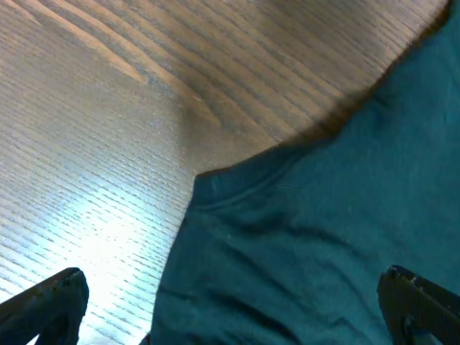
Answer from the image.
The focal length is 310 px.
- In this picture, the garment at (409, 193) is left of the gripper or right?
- right
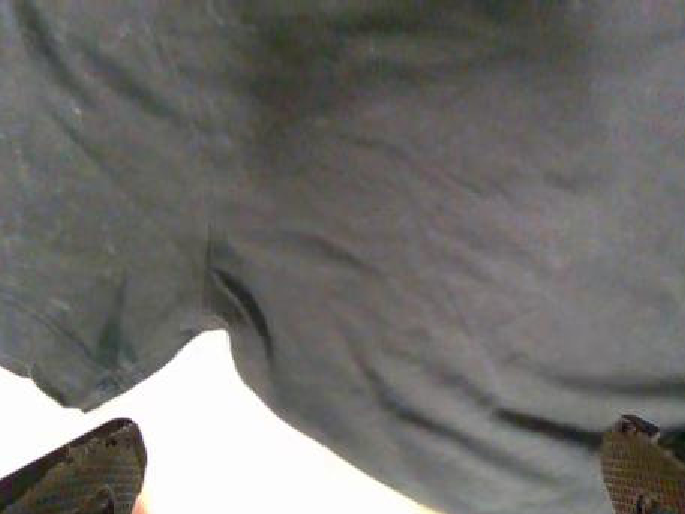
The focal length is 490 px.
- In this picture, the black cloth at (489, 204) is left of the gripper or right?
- right
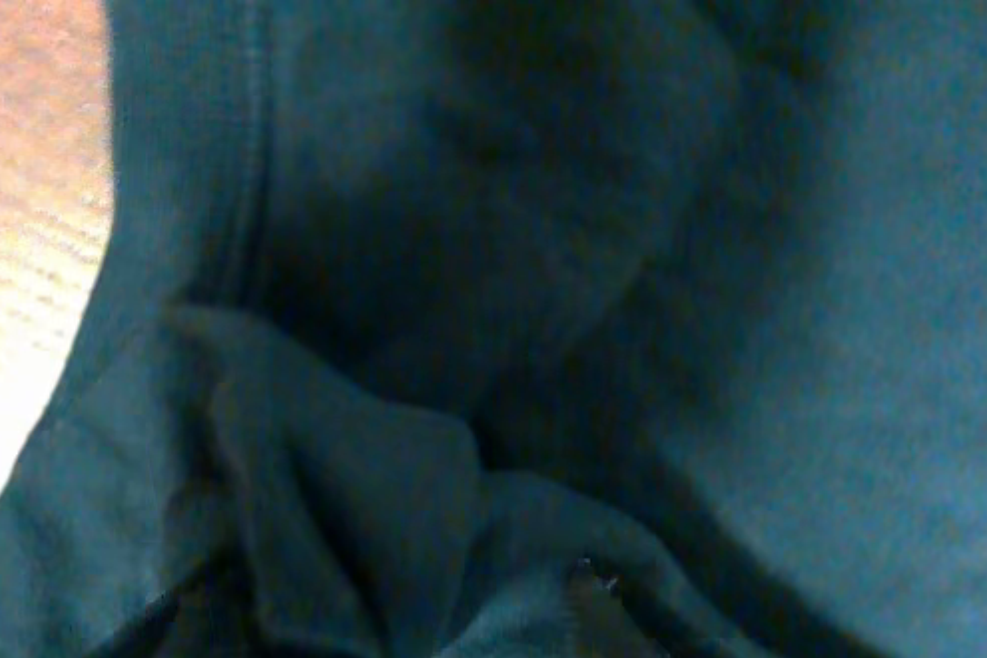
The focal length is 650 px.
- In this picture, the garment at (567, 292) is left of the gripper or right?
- right
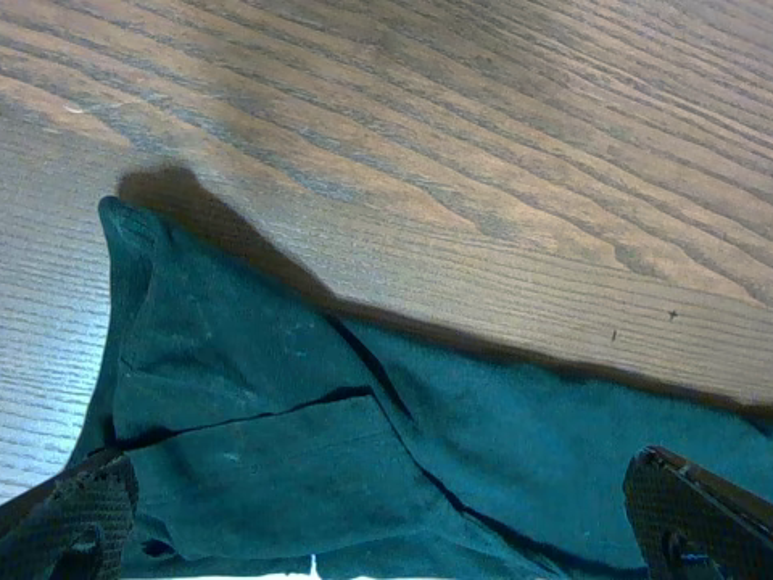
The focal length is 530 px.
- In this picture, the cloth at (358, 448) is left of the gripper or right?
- left
